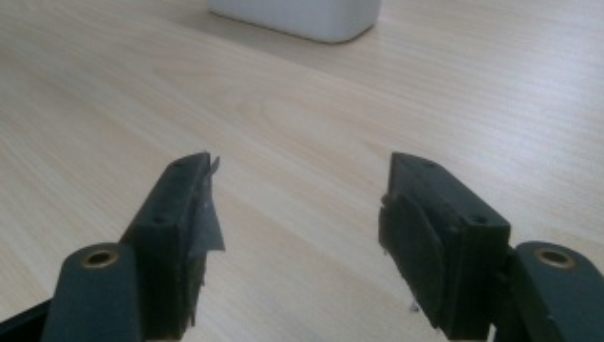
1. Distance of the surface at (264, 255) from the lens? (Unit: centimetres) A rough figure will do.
16 cm
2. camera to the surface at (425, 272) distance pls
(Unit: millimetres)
83 mm
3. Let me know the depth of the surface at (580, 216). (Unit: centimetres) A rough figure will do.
18 cm
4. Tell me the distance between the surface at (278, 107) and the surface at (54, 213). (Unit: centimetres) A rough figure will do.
13 cm
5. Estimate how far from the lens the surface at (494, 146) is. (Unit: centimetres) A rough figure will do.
22 cm
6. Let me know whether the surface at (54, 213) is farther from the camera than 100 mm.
yep
